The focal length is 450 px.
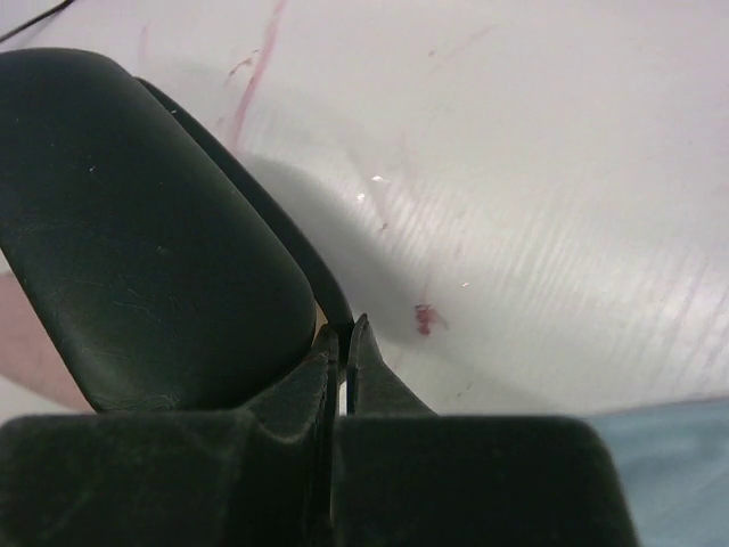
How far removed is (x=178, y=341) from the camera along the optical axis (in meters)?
0.108

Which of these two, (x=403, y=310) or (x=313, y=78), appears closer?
(x=403, y=310)

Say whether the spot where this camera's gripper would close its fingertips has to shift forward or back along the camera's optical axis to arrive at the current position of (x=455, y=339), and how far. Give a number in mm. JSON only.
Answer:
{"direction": "forward", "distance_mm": 59}

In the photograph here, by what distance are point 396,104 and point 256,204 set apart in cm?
11.4

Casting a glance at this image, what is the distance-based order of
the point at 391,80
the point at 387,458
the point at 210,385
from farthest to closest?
1. the point at 391,80
2. the point at 210,385
3. the point at 387,458

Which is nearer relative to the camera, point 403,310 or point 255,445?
point 255,445

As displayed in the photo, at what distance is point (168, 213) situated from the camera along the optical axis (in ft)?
0.401

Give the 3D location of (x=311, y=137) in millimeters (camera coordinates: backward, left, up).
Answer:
(-238, 30, 74)

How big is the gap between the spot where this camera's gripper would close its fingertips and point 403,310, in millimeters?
72

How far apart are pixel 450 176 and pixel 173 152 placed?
126 mm

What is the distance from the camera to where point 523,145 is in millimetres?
202

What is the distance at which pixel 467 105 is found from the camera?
21.1 centimetres

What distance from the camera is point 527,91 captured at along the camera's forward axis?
0.202 meters

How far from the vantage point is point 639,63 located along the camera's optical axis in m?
0.188

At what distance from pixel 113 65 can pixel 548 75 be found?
0.178 meters

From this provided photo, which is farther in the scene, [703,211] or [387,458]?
[703,211]

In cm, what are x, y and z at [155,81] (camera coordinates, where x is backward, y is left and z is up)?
(-27.6, 13.2, 12.1)

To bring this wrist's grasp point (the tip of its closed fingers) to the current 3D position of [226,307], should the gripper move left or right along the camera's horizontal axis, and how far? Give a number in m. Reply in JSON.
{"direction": "left", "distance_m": 0.030}

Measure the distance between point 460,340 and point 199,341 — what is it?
130mm

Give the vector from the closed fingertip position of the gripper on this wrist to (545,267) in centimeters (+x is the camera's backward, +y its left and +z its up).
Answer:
(-4.7, -8.4, 2.3)

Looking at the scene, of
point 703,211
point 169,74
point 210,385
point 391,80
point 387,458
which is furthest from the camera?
point 169,74

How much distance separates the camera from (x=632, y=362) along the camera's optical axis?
183mm

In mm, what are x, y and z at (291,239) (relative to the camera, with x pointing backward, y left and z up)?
(-140, 24, 11)

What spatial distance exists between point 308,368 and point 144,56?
0.271 meters

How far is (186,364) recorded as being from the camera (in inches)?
4.19

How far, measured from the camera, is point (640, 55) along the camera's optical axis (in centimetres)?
18.8
